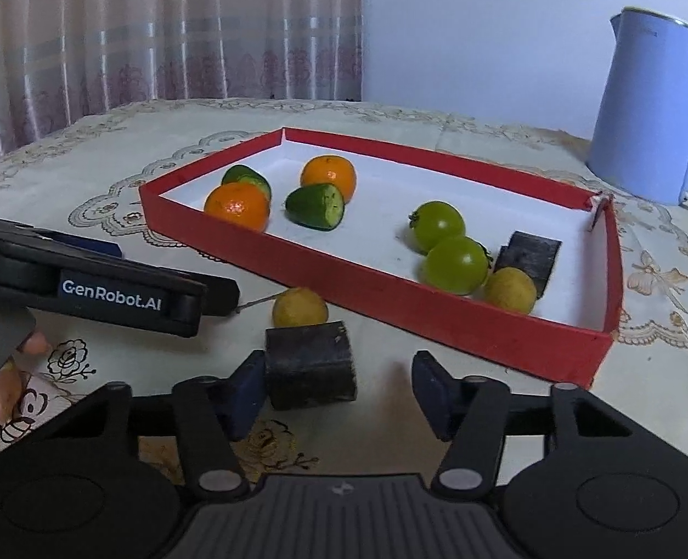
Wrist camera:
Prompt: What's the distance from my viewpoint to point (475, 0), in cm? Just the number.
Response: 92.1

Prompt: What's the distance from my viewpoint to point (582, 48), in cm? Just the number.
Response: 80.2

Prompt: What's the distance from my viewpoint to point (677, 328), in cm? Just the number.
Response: 20.1

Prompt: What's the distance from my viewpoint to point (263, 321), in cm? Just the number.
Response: 21.3

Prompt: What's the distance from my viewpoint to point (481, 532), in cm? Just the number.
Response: 4.6

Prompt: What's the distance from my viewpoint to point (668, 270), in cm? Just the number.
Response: 25.8

